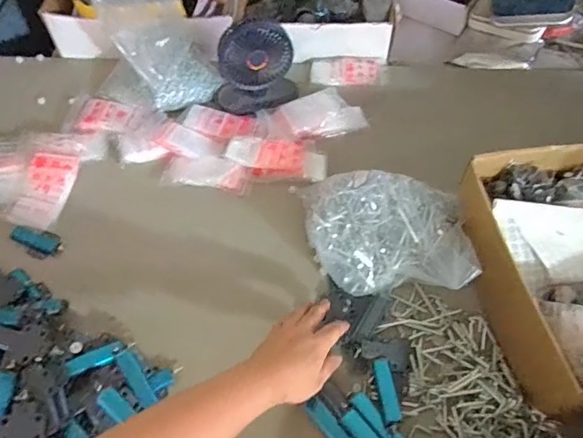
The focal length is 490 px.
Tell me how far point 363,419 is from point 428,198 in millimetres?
306

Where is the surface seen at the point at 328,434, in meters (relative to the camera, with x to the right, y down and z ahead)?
(0.042, 0.247, 0.556)

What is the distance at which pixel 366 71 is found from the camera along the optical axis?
901 mm

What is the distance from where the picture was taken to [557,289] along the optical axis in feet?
1.994

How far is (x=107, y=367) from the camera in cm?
58.9

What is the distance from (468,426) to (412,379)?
81 millimetres

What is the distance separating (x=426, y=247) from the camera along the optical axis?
649 mm

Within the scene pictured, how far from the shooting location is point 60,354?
1.852 ft

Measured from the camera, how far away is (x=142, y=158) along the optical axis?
0.792 m

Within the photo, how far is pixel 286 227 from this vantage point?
2.393 ft

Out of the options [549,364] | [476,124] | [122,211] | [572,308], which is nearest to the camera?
[549,364]

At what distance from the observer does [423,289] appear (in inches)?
25.85

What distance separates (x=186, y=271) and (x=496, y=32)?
2.536 feet

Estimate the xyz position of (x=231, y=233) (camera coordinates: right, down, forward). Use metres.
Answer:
(-0.089, 0.022, 0.723)

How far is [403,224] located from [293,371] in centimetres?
26.3

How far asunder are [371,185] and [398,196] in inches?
1.58

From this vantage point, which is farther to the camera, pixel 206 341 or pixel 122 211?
pixel 122 211

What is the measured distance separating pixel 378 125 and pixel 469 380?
0.455 meters

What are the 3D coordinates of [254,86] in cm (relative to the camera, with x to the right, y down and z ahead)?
(-6.3, -22.6, 83.3)

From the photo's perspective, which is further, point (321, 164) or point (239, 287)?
point (321, 164)

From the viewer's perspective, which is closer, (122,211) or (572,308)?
(572,308)

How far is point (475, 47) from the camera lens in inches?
39.36

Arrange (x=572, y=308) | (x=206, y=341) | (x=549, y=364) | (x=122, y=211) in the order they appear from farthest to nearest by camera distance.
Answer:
(x=122, y=211)
(x=206, y=341)
(x=572, y=308)
(x=549, y=364)
